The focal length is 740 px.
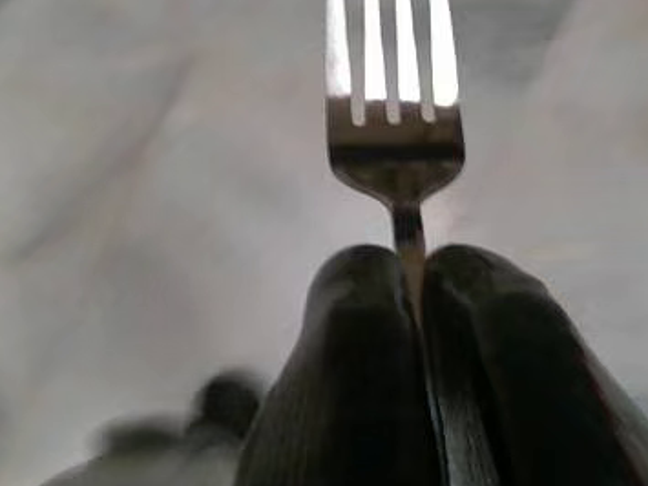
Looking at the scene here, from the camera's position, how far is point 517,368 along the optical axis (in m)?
0.065

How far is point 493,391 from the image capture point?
0.064 m

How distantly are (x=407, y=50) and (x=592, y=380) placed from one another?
0.230 feet

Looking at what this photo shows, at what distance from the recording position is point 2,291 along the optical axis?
63.4cm

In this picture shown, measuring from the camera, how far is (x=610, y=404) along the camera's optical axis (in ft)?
0.207

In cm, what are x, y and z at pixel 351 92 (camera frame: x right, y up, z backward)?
(0.4, 2.5, -12.2)

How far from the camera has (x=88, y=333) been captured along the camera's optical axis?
24.84 inches

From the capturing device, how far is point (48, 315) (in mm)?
632

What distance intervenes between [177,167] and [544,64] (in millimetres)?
373

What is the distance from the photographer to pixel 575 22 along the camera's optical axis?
762 millimetres

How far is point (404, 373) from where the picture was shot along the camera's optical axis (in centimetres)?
6.3

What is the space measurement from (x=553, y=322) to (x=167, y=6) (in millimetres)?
678

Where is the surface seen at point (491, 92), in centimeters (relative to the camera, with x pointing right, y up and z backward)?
(15.6, 14.2, -69.1)

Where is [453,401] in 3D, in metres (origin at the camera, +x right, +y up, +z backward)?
(0.012, -0.015, -0.072)

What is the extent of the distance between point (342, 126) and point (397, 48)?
1.6 cm

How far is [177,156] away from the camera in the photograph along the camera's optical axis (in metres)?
0.648
